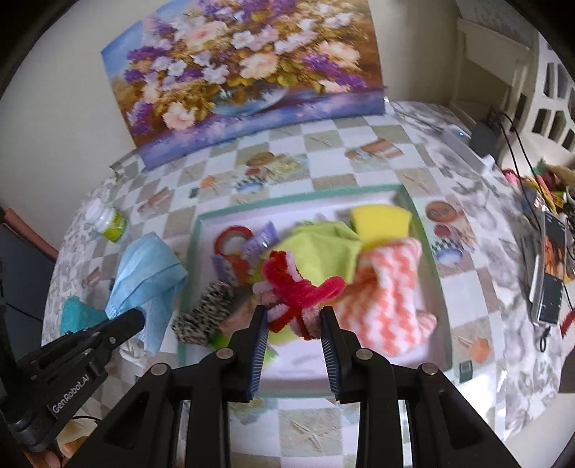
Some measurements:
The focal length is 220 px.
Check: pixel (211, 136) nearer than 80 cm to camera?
yep
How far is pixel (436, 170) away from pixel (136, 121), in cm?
It comes to 63.5 cm.
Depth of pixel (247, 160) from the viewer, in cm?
Roughly 37.1 cm.
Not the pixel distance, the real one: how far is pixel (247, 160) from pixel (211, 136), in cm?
Roughly 13.6 cm.
